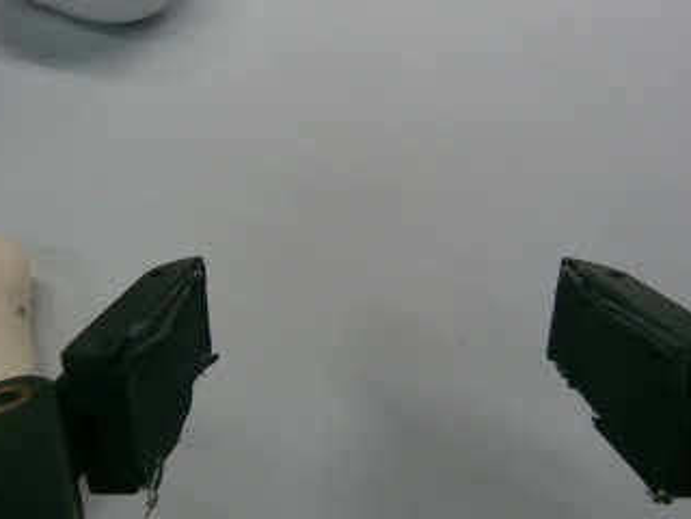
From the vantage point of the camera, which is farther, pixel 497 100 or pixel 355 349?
pixel 497 100

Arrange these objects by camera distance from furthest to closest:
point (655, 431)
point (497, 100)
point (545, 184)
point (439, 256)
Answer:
point (497, 100), point (545, 184), point (439, 256), point (655, 431)

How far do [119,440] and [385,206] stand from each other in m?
0.14

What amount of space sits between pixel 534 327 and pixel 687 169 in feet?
0.37

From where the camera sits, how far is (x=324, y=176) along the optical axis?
0.636ft

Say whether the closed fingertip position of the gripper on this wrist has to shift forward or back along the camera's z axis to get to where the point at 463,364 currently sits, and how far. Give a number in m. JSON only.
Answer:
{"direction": "forward", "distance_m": 0.040}

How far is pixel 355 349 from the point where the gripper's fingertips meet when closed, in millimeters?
48

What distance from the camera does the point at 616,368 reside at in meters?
0.08

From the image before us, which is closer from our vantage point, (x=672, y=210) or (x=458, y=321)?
(x=458, y=321)

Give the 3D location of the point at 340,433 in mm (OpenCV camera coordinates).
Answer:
(-2, 52, 139)

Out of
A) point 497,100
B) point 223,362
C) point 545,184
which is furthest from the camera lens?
point 497,100

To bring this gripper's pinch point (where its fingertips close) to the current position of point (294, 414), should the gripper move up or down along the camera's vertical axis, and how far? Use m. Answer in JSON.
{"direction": "down", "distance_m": 0.040}

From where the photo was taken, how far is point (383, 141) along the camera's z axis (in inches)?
8.10

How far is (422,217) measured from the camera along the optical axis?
18.4 centimetres

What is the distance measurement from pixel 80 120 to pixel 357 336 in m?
0.16

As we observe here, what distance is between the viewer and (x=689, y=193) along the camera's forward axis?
196 millimetres

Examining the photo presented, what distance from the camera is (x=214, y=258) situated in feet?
0.56

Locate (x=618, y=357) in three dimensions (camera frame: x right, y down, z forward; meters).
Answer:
(0.044, 0.016, 0.076)

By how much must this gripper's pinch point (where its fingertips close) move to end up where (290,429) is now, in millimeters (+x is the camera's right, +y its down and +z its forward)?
(-24, 44, 27)

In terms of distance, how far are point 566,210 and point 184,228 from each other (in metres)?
0.15

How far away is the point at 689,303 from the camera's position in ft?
0.55

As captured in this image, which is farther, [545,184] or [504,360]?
[545,184]

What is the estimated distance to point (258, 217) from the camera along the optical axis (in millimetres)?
181

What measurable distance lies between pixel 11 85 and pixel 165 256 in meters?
0.13

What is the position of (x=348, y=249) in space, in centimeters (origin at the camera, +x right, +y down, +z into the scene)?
(0.1, -0.4, 17.5)

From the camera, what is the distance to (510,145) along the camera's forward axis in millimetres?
207

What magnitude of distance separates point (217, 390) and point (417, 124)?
0.465 ft
